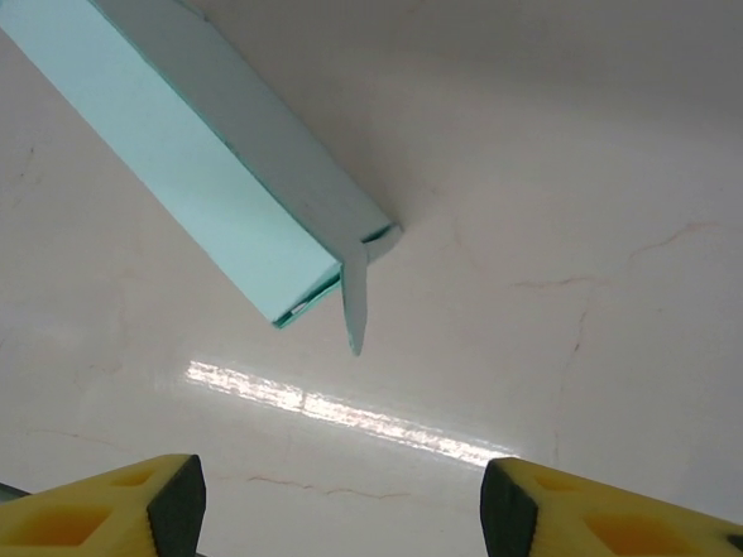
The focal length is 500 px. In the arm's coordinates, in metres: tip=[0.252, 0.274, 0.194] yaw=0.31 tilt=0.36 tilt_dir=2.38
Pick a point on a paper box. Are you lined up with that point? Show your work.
Paper box: pixel (145, 70)
Going straight down, the gripper lands at: (400, 317)
Error right in the picture ≈ -0.077 m
Error up in the picture ≈ 0.098 m
Picture right, in the arm's axes = (cos(yaw), sin(yaw)) = (cos(0.31), sin(0.31)) = (0.952, 0.305)
Picture up, in the arm's axes = (-sin(yaw), cos(yaw)) = (-0.305, 0.952)
Move = error right × picture right + error up × picture up = -0.077 × (0.952, 0.305) + 0.098 × (-0.305, 0.952) = (-0.103, 0.070) m
New position = tip + move = (0.252, 0.274) + (-0.103, 0.070) = (0.149, 0.344) m
Length of the move = √((-0.103)² + 0.070²) = 0.125 m
Lined up (within 0.02 m)? 0.125 ≥ 0.02, so no
